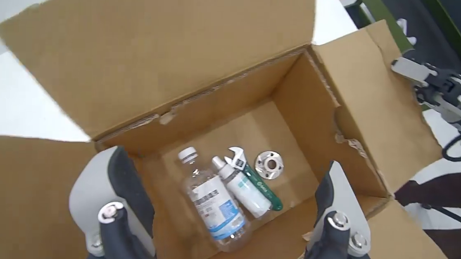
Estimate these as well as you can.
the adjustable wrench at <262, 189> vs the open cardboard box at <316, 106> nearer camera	The open cardboard box
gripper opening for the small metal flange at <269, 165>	5.7 cm
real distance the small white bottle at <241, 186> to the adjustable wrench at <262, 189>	5.5 cm
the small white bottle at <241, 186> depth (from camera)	34.4 cm
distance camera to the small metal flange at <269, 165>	38.9 cm
